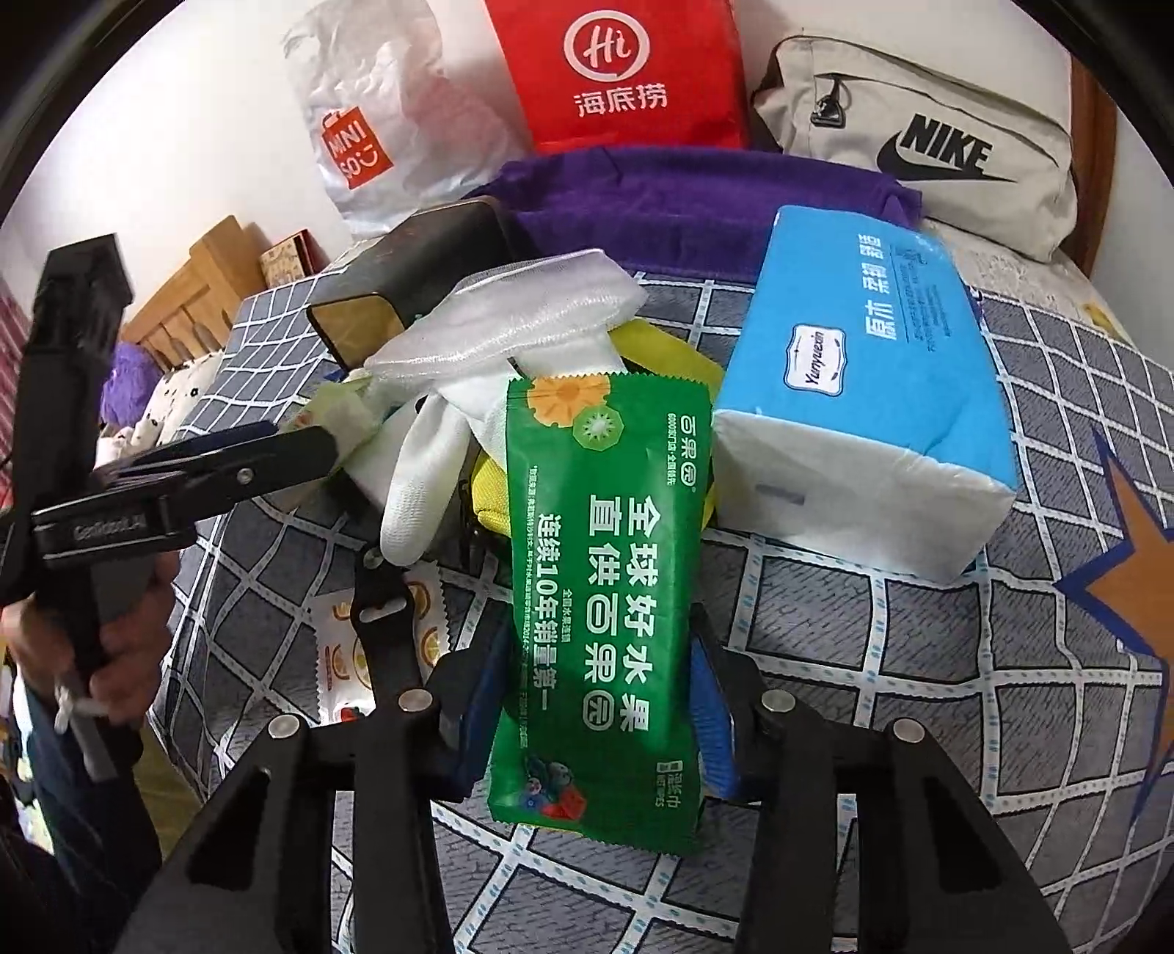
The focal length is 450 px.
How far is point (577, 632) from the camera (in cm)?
10.1
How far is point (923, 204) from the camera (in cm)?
25.7
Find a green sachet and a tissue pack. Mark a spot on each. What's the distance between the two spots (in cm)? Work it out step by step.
Green sachet: at (609, 455), depth ≈ 10.9 cm
Tissue pack: at (862, 432), depth ≈ 9.3 cm
Offset across the image ≈ 6.0 cm
Depth offset = 10.9 - 9.3 = 1.6 cm
Total distance = √(offset across the image² + depth offset²) = √(6.0² + 1.6²) = 6.2 cm
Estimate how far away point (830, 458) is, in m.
0.100
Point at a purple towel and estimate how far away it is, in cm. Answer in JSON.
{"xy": [658, 223], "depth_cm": 22.1}
